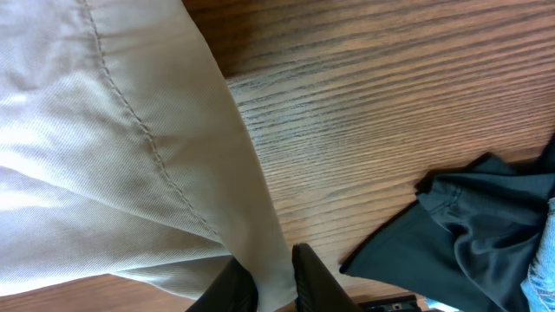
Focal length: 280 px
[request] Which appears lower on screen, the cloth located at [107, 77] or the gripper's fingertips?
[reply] The gripper's fingertips
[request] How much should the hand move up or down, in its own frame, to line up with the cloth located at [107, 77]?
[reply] Up by 2.0 inches
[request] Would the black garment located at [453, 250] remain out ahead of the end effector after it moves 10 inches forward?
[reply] No
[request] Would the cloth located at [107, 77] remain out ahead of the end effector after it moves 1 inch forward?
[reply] Yes
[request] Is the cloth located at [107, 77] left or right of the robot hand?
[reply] Left
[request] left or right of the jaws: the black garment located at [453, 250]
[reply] Right
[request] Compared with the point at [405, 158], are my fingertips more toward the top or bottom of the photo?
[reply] Bottom
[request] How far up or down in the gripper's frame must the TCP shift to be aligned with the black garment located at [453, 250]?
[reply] Down by 3.8 inches
